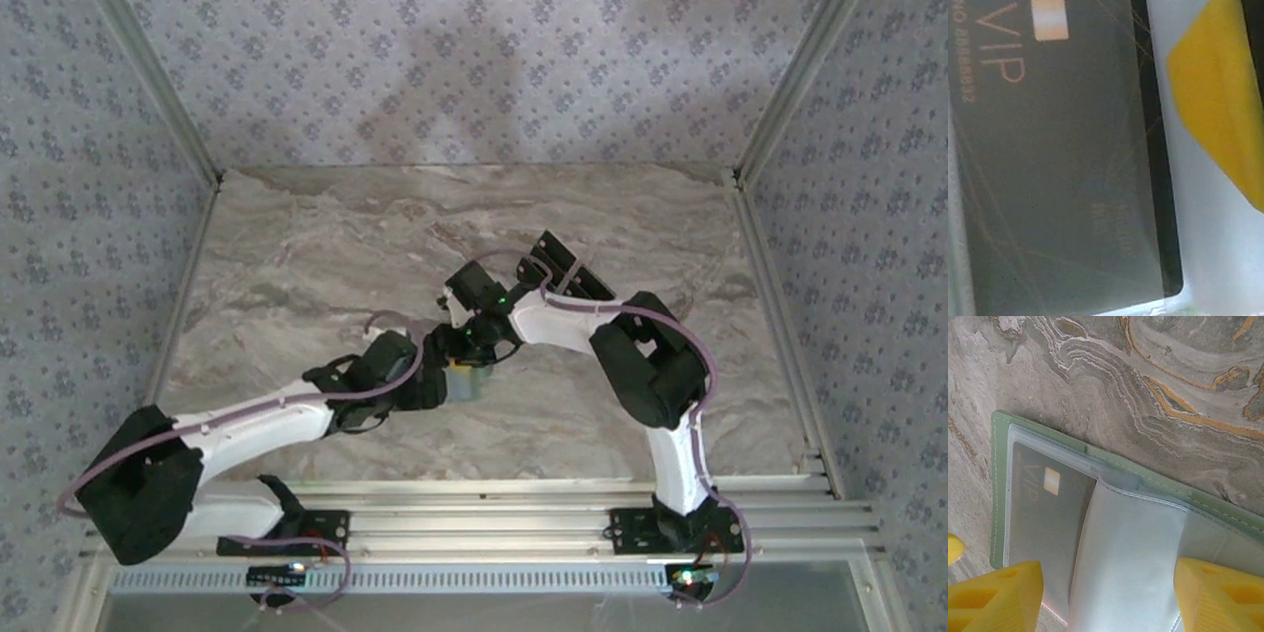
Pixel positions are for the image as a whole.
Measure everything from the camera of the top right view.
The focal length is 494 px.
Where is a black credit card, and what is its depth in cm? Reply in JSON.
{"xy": [1057, 156], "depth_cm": 12.2}
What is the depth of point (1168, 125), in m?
0.13
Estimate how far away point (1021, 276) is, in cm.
11.9
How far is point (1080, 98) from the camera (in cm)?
12.4
